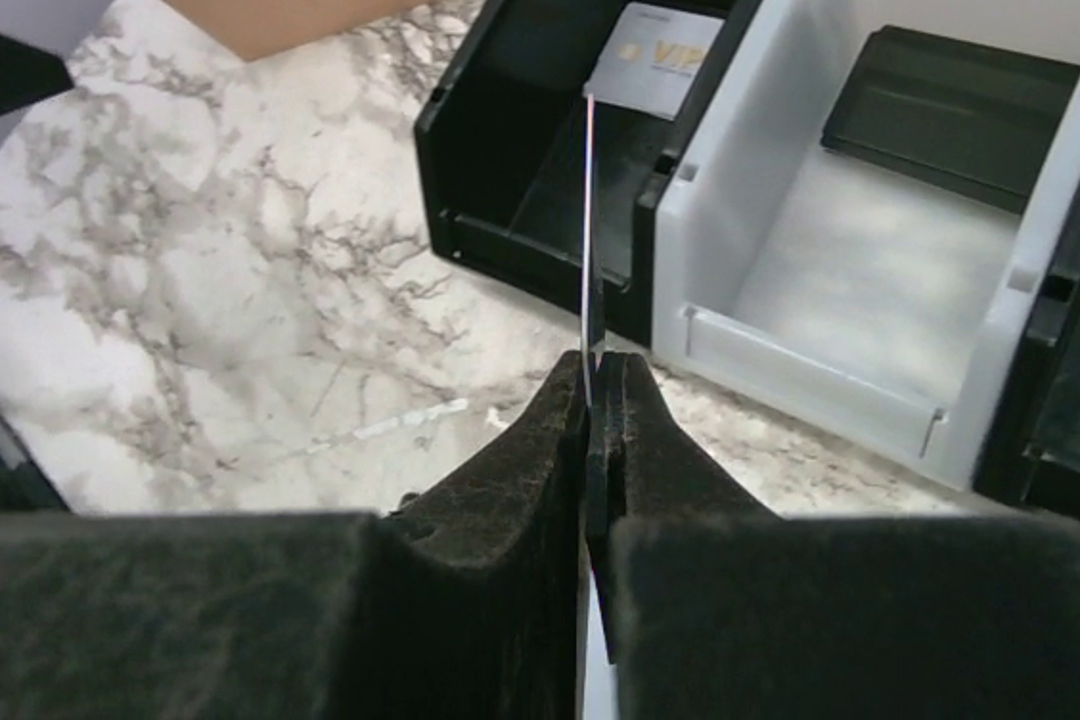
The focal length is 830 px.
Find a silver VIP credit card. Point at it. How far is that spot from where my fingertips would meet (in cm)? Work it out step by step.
Where the fingertips would meet: at (601, 368), depth ≈ 14.9 cm
Silver VIP credit card: at (653, 54), depth ≈ 40.3 cm
Ahead = object depth - fingertip depth = 40.3 - 14.9 = 25.4 cm
Right of the fingertips ≈ 1.3 cm
Down from the fingertips ≈ -12.1 cm
Straight-line distance = √(ahead² + right² + down²) = √(25.4² + 1.3² + (-12.1)²) = 28.2 cm
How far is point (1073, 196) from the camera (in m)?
0.237
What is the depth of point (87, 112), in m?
0.574
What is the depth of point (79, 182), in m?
0.547
